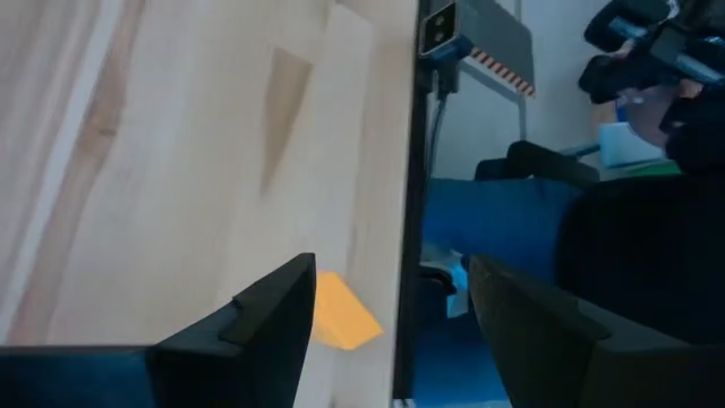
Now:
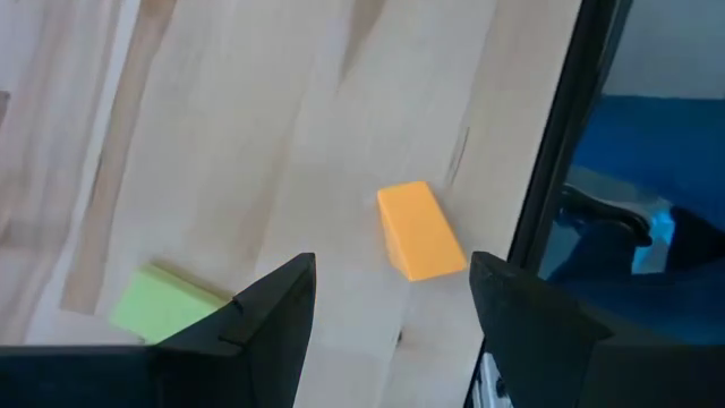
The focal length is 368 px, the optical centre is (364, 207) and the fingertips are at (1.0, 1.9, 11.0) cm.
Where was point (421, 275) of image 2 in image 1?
[353, 343]
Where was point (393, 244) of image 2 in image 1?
[320, 323]
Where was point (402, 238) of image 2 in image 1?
[332, 317]
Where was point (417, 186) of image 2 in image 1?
[331, 275]
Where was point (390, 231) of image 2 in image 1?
[318, 314]
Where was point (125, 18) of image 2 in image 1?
[58, 155]
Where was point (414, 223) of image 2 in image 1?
[336, 305]
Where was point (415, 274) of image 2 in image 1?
[348, 343]
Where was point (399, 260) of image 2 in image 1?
[329, 334]
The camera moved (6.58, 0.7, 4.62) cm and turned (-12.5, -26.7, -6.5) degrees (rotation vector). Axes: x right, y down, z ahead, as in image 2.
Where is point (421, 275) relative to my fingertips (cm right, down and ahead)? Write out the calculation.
Match in image 1: (353, 343)
Lens distortion: small
Corrected for the turn = (353, 343) rotated by (12.5, 26.7, 6.5) degrees = (519, 272)
Parallax in x = 519 − 421 = 98 px
Pixels from centre = 519 − 364 = 155 px
Depth = (focal length × move right − pixels from centre × move ahead) ÷ parallax = (368 × 6.58 − 155 × 4.62) ÷ 98 = (2421.44 − 716.1) ÷ 98 = 1705.34 ÷ 98 = 17.4 cm
Right of the camera = (x − centre x) × depth ÷ focal length = (421 − 364) × 17.4 ÷ 368 = 2.7 cm
Down from the camera = (y − centre y) × depth ÷ focal length = (275 − 207) × 17.4 ÷ 368 = 3.2 cm
From the fingertips = (right, down, depth) − fingertips = (2.7, 3.2, 17.4) − (1.0, 1.9, 11.0) = (1.7, 1.3, 6.4) cm
Would closing now pinch that exact spot? no
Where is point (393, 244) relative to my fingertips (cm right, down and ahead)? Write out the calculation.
Match in image 1: (320, 323)
Lens distortion: small
Corrected for the turn = (320, 323) rotated by (12.5, 26.7, 6.5) degrees = (487, 246)
Parallax in x = 487 − 393 = 94 px
Pixels from centre = 487 − 364 = 123 px
Depth = (focal length × move right − pixels from centre × move ahead) ÷ parallax = (368 × 6.58 − 123 × 4.62) ÷ 94 = (2421.44 − 568.26) ÷ 94 = 1853.18 ÷ 94 = 19.7 cm
Right of the camera = (x − centre x) × depth ÷ focal length = (393 − 364) × 19.7 ÷ 368 = 1.6 cm
Down from the camera = (y − centre y) × depth ÷ focal length = (244 − 207) × 19.7 ÷ 368 = 2.0 cm
From the fingertips = (right, down, depth) − fingertips = (1.6, 2.0, 19.7) − (1.0, 1.9, 11.0) = (0.6, 0.1, 8.7) cm
Would closing now pinch that exact spot? no
